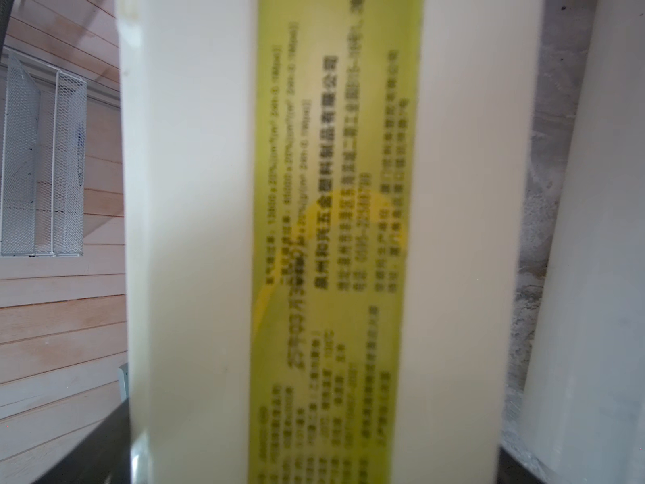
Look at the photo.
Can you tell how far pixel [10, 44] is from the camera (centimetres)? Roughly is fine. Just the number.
40

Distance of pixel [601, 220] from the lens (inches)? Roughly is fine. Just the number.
8

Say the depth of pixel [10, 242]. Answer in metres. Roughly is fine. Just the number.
0.42

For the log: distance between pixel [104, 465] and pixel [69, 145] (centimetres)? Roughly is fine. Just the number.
66

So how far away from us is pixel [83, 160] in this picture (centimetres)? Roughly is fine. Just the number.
50

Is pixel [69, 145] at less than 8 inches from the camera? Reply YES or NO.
NO

